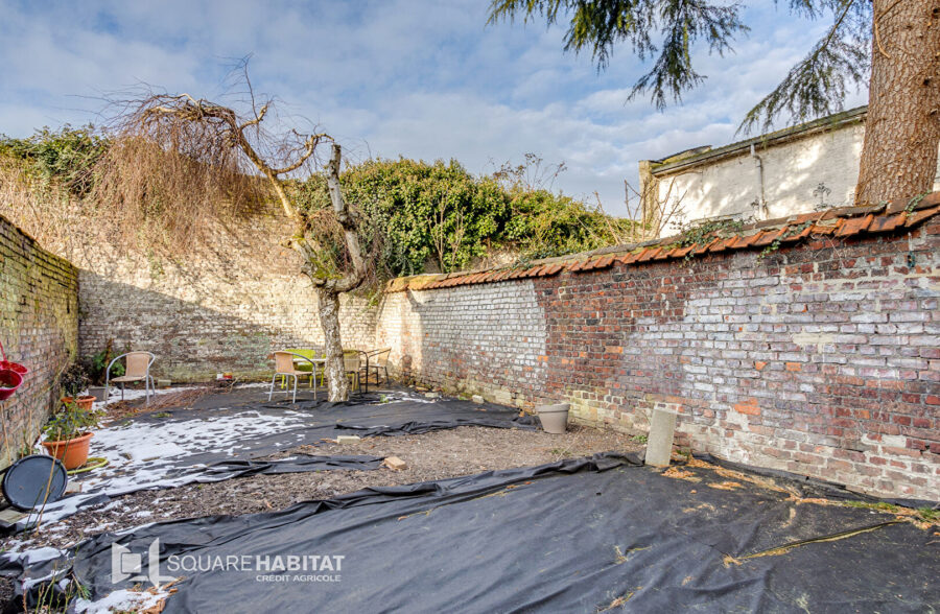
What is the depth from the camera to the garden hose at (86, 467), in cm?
394.5
